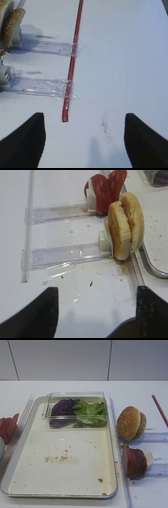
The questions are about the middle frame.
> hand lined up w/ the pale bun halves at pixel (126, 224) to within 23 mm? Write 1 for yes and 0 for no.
0
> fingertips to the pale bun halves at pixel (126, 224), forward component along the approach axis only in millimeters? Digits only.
148
